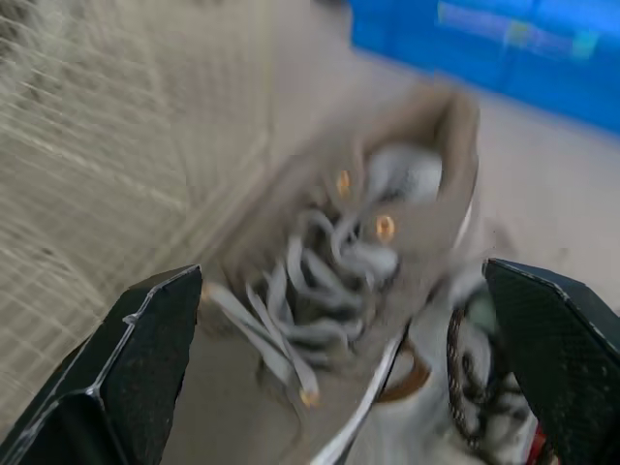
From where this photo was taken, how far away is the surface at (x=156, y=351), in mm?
72

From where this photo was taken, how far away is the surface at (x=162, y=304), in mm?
76

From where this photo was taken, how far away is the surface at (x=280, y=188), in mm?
255

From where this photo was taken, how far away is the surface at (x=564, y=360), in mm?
69

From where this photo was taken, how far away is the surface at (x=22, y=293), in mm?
213

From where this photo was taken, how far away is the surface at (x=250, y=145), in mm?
274

